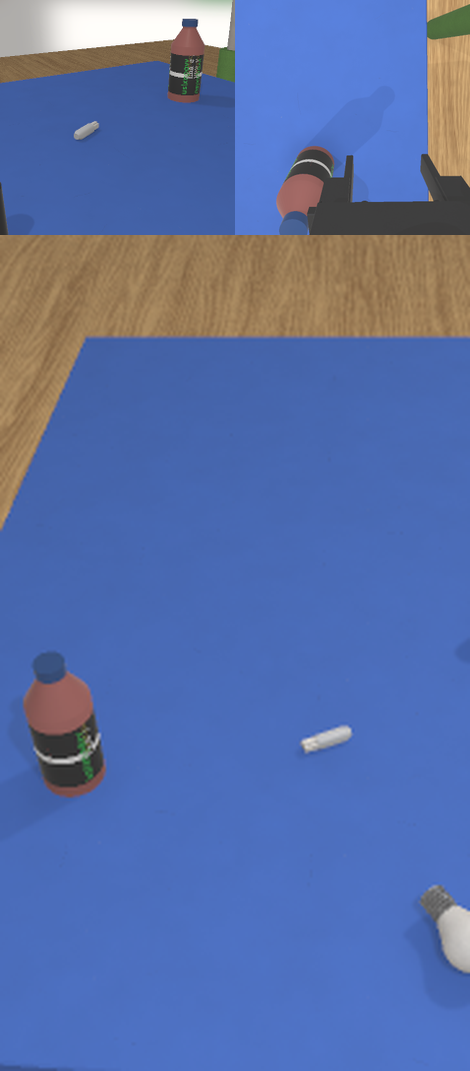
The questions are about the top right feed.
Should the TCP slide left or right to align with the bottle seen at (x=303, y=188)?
Left.
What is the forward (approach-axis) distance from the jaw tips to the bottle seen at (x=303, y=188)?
Roughly 8.3 cm.
